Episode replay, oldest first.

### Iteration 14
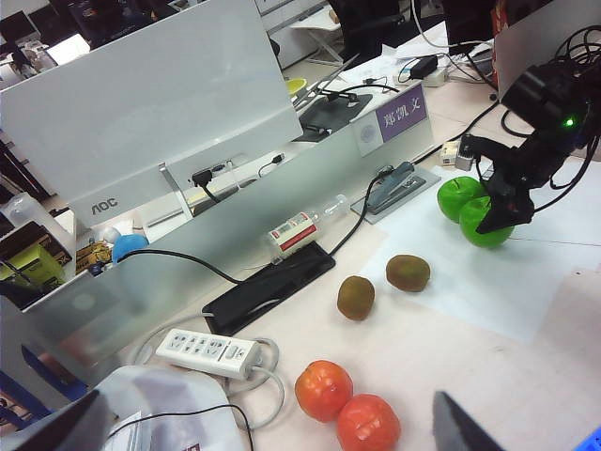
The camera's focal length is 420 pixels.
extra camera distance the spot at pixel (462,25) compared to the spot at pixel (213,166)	188 mm
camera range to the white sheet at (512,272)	667 mm

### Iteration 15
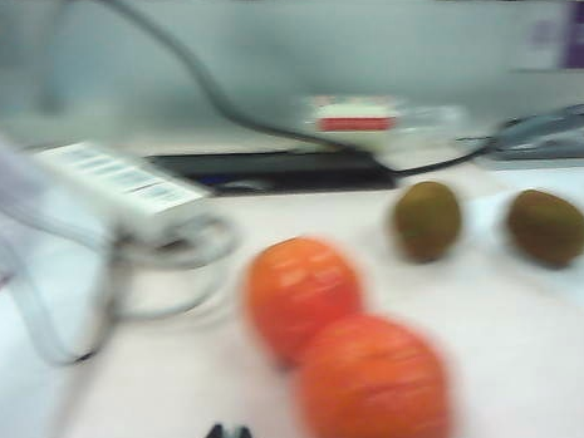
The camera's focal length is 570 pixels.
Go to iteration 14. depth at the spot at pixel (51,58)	3636 mm
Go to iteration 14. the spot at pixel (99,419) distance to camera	89 mm
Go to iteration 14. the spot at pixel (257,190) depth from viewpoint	830 mm
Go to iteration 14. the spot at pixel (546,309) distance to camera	602 mm
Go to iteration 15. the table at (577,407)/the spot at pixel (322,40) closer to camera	The table at (577,407)
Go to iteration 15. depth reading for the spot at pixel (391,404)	243 mm
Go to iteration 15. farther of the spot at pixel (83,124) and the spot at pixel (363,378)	The spot at pixel (83,124)
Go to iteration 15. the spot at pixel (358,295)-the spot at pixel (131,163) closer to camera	The spot at pixel (358,295)
